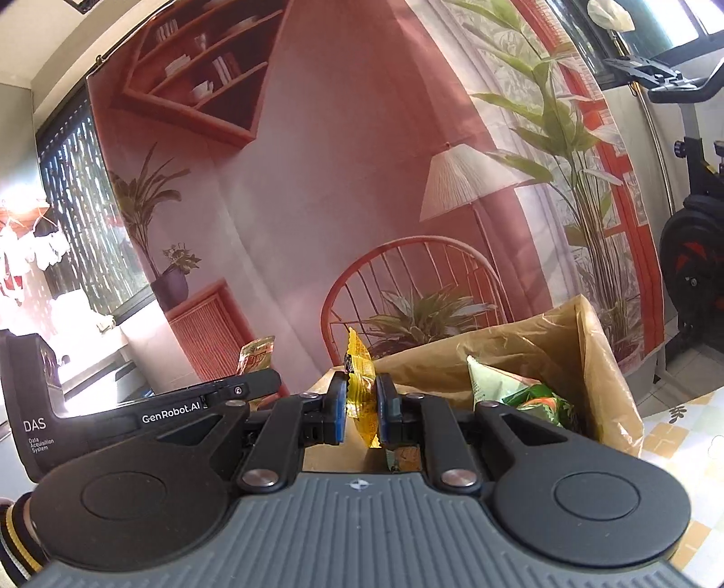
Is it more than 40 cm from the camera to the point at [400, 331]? yes
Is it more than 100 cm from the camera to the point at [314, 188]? no
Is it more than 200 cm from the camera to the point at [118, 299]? no
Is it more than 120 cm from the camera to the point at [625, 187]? no
